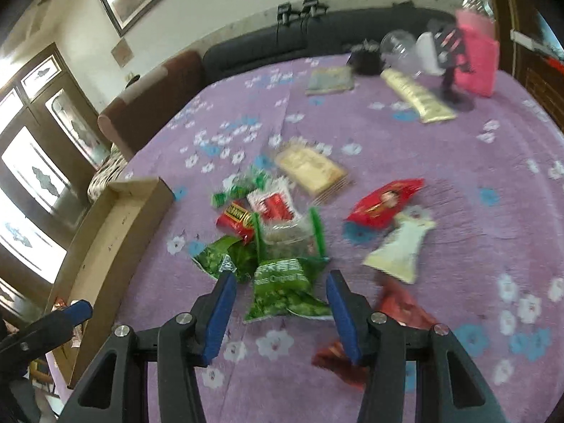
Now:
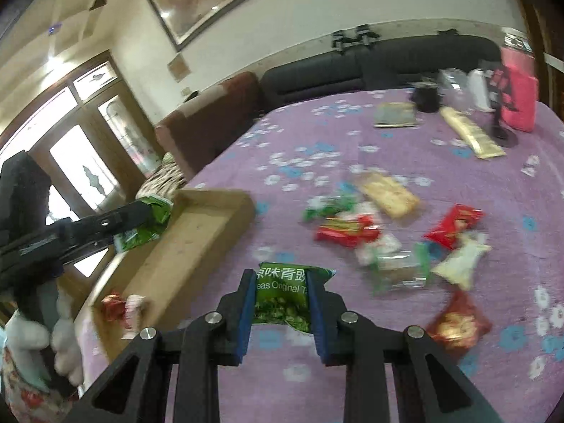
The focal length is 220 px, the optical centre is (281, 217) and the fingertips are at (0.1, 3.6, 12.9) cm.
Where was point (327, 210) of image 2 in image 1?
[237, 190]
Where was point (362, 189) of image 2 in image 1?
[279, 163]
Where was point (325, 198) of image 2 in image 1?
[238, 176]
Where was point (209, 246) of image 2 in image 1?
[124, 241]
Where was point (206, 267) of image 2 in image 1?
[125, 264]
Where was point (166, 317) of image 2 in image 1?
[95, 322]
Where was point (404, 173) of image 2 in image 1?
[330, 142]
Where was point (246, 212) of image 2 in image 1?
[159, 200]
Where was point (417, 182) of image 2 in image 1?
[345, 151]
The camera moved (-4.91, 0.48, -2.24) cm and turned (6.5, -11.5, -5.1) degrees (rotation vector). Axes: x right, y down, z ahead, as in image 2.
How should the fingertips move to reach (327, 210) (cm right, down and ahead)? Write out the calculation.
Match in image 1: (237, 190)
Lens distortion: small
Without the rotation = (237, 190) rotated by (-6.5, 11.5, 5.1) degrees = (283, 214)
Disparity in x = 283 - 327 = -44 px
Pixels from centre = 283 - 281 = 2 px
Depth = (focal length * move right - pixels from centre * move ahead) / disparity = (220 * (-4.91) - 2 * (-2.24)) / (-44) = (-1080.2 - (-4.48)) / (-44) = -1075.72 / (-44) = 24.4 cm
Right of the camera = (x - centre x) * depth / focal length = (327 - 281) * 24.4 / 220 = 5.1 cm
Down from the camera = (y - centre y) * depth / focal length = (210 - 217) * 24.4 / 220 = -0.8 cm
Offset = (right, down, depth) - fingertips = (5.1, -0.8, 24.4) - (0.1, 3.6, 12.9) = (5.0, -4.4, 11.5) cm
If I closed now, would that point be between the fingertips? no
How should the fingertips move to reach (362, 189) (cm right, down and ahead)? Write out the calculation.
Match in image 1: (279, 163)
Lens distortion: too large to triangulate
Depth by eye ≈ 24.6 cm
Right of the camera ≈ 9.6 cm
Down from the camera ≈ -3.3 cm
Offset = (right, down, depth) - fingertips = (9.6, -3.3, 24.6) - (0.1, 3.6, 12.9) = (9.5, -6.9, 11.7) cm
If I closed now, would that point be between the fingertips? no
